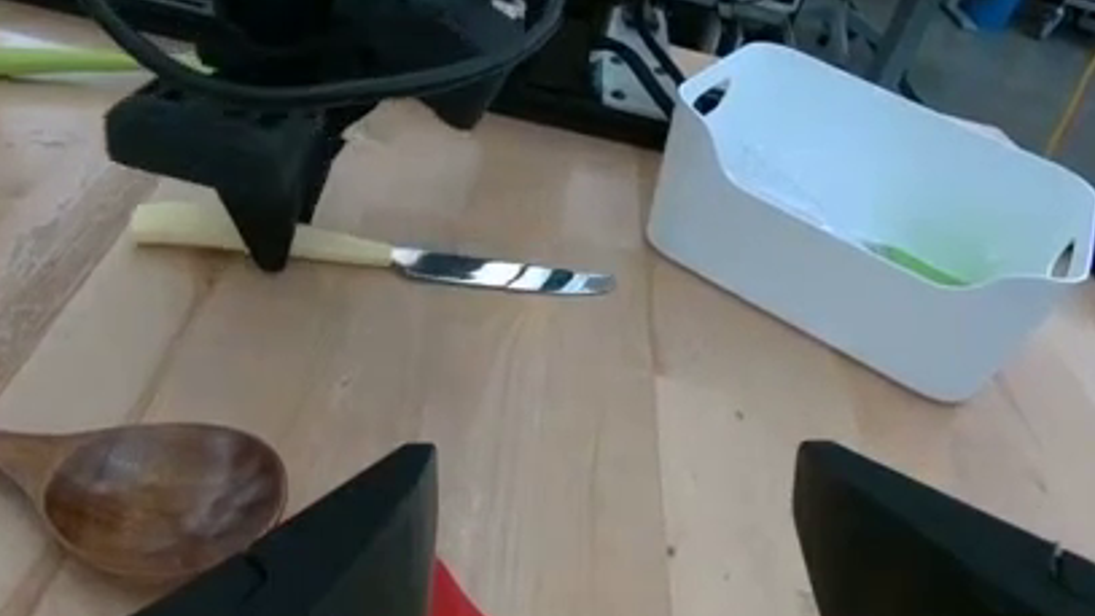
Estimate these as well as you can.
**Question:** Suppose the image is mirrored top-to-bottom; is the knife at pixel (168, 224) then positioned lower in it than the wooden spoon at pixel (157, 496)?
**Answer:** yes

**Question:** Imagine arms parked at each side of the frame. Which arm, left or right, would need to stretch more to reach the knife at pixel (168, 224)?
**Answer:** right

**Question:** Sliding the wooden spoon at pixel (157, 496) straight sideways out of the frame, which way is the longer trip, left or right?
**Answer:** right

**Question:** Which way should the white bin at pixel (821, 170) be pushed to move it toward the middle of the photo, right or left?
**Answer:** left

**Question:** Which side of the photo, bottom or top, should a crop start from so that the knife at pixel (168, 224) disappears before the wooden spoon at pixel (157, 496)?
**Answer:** top

